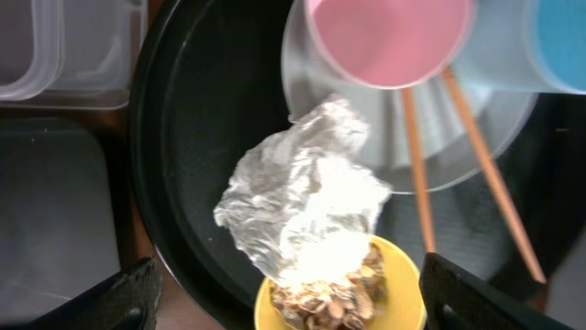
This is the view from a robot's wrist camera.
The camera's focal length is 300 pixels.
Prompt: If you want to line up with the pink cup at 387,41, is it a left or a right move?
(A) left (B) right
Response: (B)

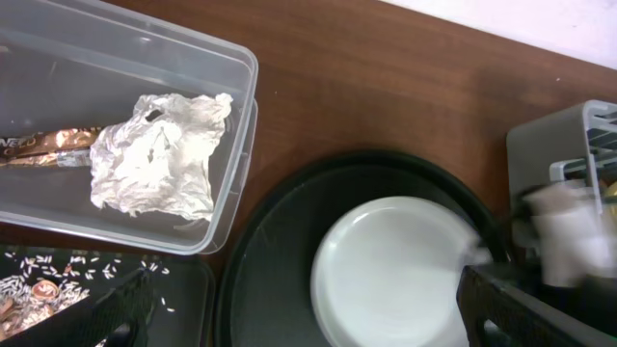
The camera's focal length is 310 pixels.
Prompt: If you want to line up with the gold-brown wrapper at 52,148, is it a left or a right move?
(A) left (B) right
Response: (A)

